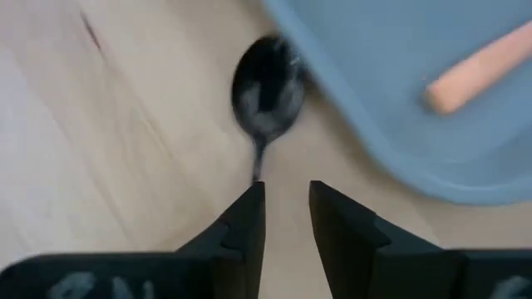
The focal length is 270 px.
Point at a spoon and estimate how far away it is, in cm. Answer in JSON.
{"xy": [267, 90], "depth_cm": 15.0}
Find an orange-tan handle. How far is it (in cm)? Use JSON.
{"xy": [466, 80], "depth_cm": 15.1}
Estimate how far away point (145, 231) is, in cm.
15.1
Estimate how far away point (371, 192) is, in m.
0.157
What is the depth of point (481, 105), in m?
0.162
